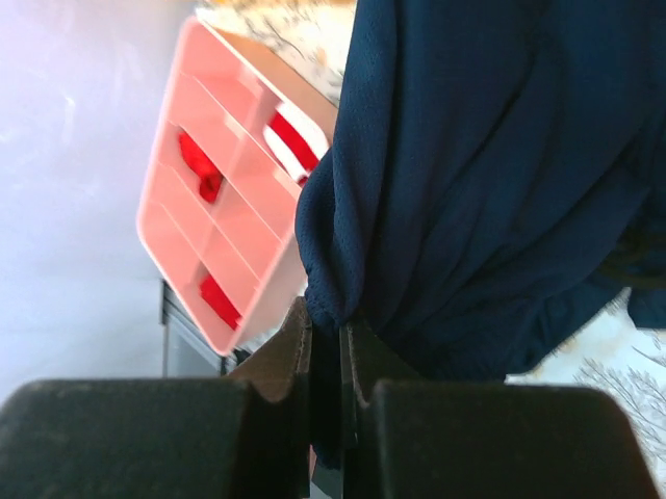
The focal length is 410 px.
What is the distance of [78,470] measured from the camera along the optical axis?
0.098 ft

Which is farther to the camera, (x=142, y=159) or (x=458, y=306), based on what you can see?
(x=142, y=159)

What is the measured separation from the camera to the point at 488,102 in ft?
0.548

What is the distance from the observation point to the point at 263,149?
0.393 meters

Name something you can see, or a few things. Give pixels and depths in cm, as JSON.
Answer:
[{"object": "fabric", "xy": [417, 187], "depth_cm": 14.8}]

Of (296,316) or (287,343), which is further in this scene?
(296,316)

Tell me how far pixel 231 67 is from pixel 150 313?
1.478 feet

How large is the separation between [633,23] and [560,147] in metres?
0.065

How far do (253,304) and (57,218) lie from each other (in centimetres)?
32.2

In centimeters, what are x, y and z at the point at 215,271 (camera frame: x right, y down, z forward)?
(-14.2, 2.1, 49.3)

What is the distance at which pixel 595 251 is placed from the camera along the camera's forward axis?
20.7cm

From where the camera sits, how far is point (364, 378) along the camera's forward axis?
0.248 feet

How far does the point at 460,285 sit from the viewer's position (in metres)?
0.180

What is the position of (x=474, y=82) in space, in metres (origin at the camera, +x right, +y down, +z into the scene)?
(0.055, -0.068, 0.160)

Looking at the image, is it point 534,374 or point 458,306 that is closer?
point 458,306

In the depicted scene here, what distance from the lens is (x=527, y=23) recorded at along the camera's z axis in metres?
0.179

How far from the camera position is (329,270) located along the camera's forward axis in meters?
0.123

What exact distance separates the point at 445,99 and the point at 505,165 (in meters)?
0.047
